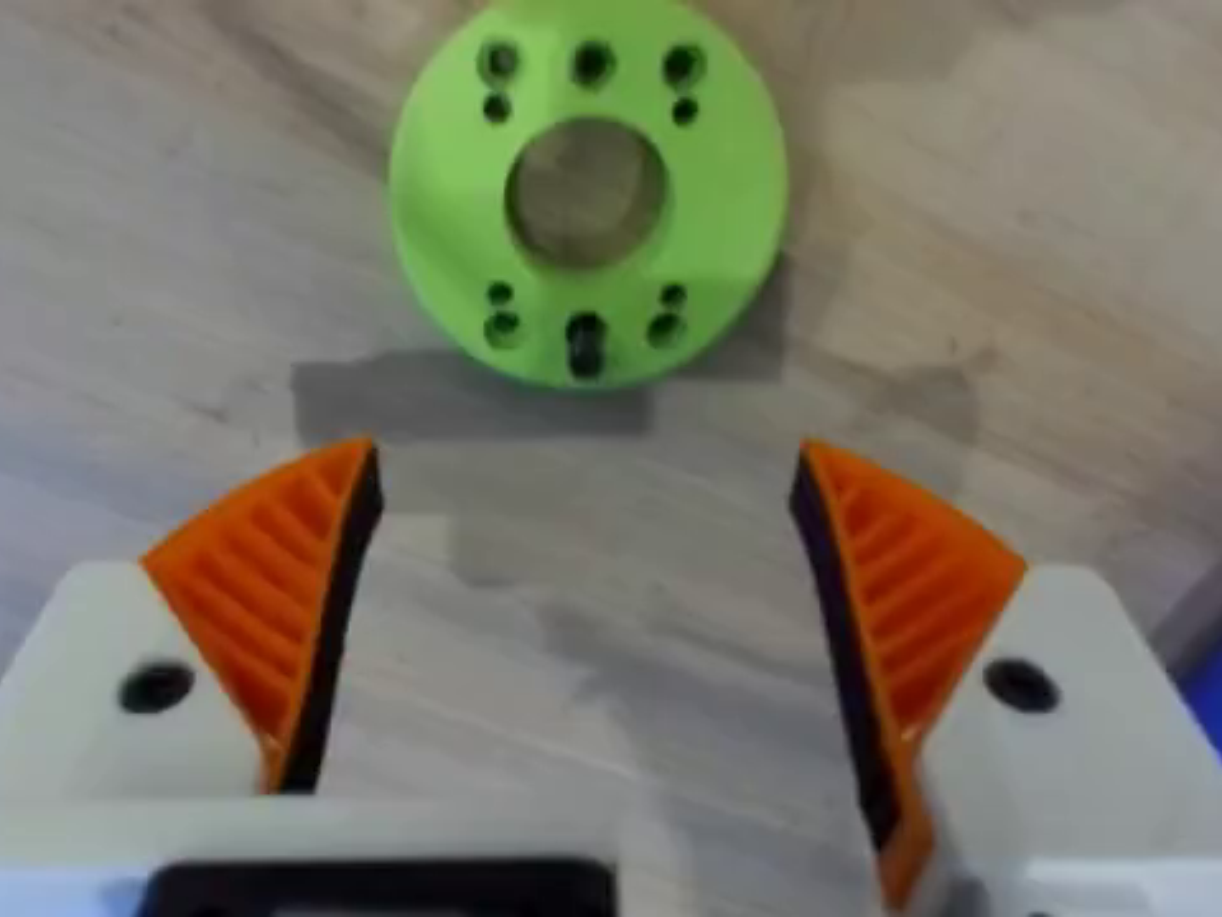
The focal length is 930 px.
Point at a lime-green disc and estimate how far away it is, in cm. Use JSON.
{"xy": [551, 62], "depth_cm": 19.4}
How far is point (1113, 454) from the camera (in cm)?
26.2
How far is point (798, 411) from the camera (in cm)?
25.3
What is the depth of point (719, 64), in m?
0.20
